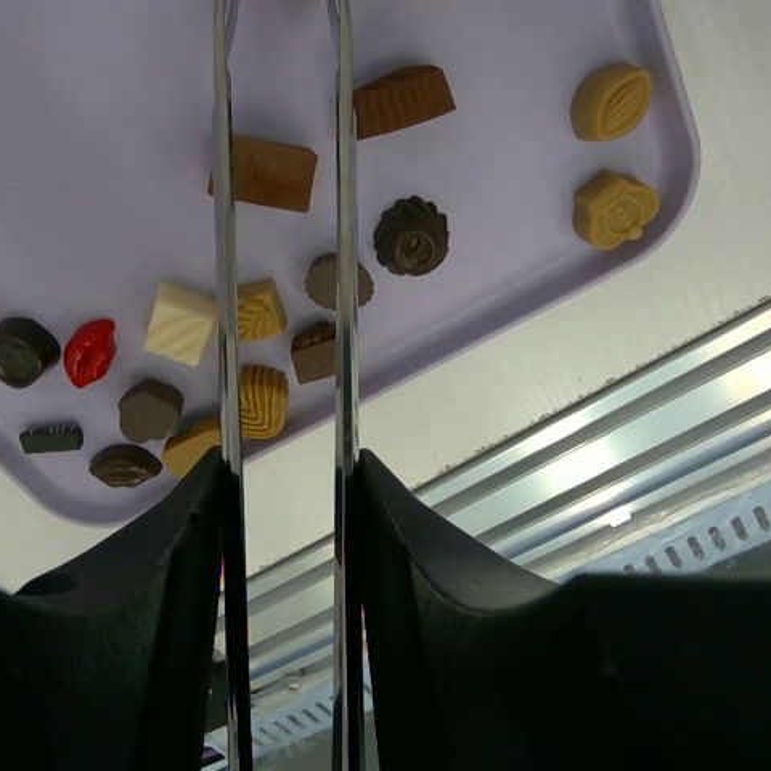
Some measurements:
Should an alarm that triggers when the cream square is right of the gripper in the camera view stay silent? yes
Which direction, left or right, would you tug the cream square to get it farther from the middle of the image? left
